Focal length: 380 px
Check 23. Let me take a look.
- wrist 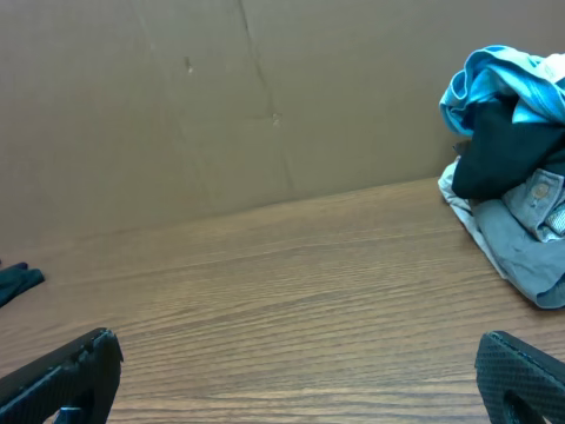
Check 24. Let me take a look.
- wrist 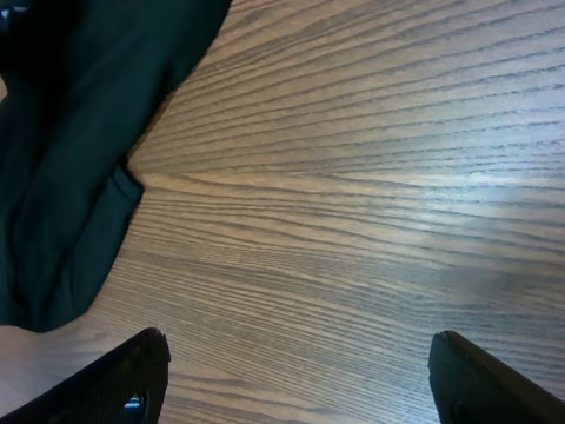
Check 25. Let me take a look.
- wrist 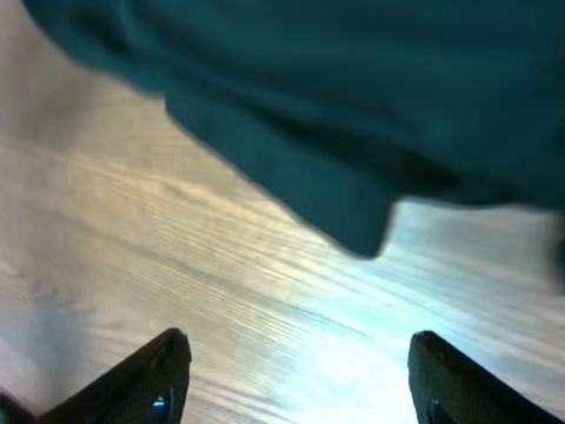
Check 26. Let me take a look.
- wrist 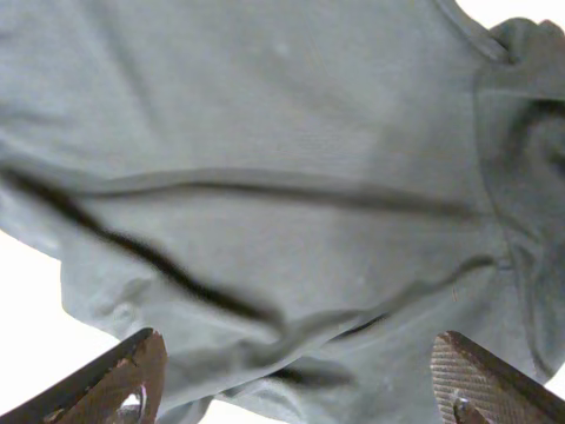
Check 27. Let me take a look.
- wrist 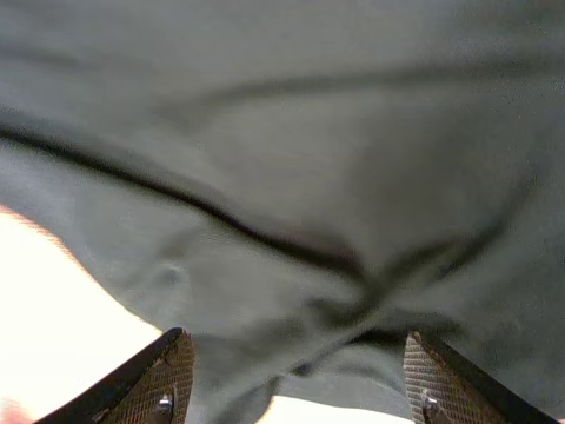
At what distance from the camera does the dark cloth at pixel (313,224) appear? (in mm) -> 224 mm.
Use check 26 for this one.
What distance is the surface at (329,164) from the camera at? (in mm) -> 216 mm.
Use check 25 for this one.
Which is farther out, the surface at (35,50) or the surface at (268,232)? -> The surface at (35,50).
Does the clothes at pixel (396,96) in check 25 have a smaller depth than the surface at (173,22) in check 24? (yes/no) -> Yes.
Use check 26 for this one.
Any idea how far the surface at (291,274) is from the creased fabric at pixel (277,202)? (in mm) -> 53 mm.
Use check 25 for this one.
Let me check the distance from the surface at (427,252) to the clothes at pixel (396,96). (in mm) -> 101 mm.
